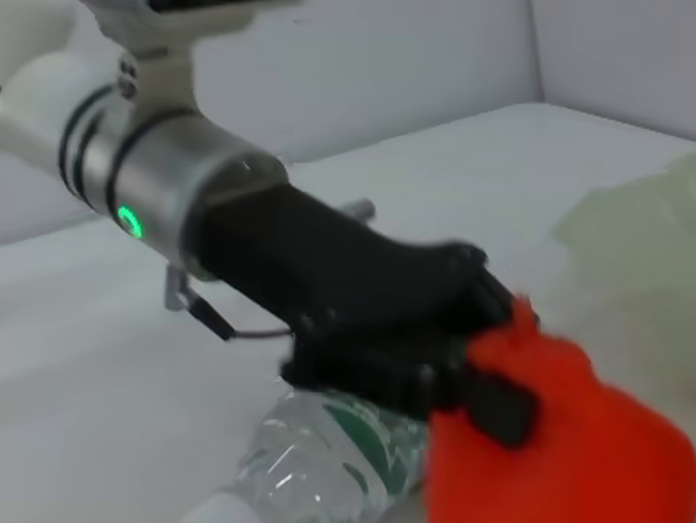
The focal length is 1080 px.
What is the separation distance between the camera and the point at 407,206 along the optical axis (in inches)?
31.32

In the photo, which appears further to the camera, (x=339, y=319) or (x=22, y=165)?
(x=22, y=165)

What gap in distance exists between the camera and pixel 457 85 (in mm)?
1004

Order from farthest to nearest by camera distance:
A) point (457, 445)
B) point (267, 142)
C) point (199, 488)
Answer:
point (267, 142)
point (199, 488)
point (457, 445)

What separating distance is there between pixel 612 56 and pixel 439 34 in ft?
0.549

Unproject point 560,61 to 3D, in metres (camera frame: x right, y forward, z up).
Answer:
(0.189, 0.967, 0.178)

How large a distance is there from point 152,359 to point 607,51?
0.481 m

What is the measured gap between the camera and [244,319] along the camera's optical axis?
25.51 inches

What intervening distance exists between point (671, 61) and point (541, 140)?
12.5cm

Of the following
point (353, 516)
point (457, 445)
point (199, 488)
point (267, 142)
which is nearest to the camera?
point (457, 445)

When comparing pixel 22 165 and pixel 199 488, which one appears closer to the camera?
pixel 199 488

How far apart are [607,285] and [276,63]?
48.8 cm

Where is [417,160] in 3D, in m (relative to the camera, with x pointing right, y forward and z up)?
(0.059, 0.907, 0.085)

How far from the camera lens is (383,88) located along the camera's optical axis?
98.3 centimetres

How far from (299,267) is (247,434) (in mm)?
163

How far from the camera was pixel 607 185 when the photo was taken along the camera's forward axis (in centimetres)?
76.4

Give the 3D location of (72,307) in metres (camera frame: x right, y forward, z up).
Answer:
(-0.185, 0.721, -0.031)

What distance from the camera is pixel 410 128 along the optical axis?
1001mm

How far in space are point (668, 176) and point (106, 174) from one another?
0.307 metres

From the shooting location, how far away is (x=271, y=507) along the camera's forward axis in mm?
382

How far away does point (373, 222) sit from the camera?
0.777 metres

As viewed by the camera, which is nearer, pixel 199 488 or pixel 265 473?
pixel 265 473

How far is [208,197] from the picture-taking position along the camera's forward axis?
41.0cm
